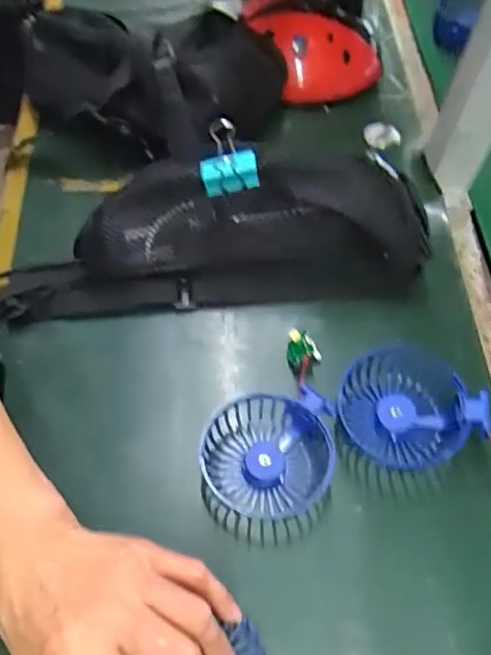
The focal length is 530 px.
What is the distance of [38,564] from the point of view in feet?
0.845

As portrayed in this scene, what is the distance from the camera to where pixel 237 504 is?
35.6cm

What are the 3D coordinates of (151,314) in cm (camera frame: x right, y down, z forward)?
(-8.0, -0.7, 44.6)

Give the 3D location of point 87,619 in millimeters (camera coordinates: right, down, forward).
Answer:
(-76, 140, 227)

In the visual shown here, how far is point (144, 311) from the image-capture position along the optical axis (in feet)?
1.477

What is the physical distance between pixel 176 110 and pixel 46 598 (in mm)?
444

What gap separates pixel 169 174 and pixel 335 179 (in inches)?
5.24

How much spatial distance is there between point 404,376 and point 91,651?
11.30 inches

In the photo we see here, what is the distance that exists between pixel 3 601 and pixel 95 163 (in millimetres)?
450

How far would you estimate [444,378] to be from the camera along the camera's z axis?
1.310 feet

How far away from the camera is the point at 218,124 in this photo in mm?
419

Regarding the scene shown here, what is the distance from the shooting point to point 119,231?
0.442 meters

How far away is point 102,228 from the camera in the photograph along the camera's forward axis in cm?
44.2

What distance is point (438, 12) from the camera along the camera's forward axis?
0.682m

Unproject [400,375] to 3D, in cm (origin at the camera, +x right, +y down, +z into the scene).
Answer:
(11.6, 4.0, 40.3)

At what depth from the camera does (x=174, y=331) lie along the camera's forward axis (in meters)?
0.433

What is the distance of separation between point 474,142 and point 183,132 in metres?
0.258

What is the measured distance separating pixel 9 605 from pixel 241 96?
526 mm
